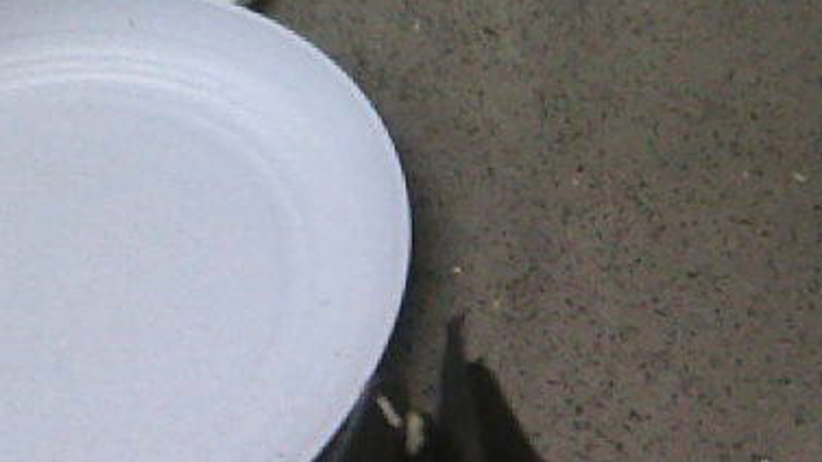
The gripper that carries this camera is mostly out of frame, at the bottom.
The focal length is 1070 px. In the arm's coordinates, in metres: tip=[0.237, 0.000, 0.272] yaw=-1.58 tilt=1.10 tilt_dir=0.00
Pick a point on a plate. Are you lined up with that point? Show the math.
Plate: at (66, 240)
Going straight down, the gripper lands: below the image
Gap right in the image: about -0.115 m
Gap up in the image: about 0.154 m
Image right, in the arm's axes = (cos(yaw), sin(yaw)) = (cos(-1.58), sin(-1.58)) = (-0.009, -1.000)
Image up, in the arm's axes = (-sin(yaw), cos(yaw)) = (1.000, -0.009)
Move = gap right * image right + gap up * image up = -0.115 * (-0.009, -1.000) + 0.154 * (1.000, -0.009) = (0.155, 0.114) m
Goal = tip + move = (0.237, 0.000) + (0.155, 0.114) = (0.392, 0.114) m
Length of the move = sqrt(0.155^2 + 0.114^2) = 0.192 m
Lined up (within 0.02 m)? 0.192 >= 0.02, so no
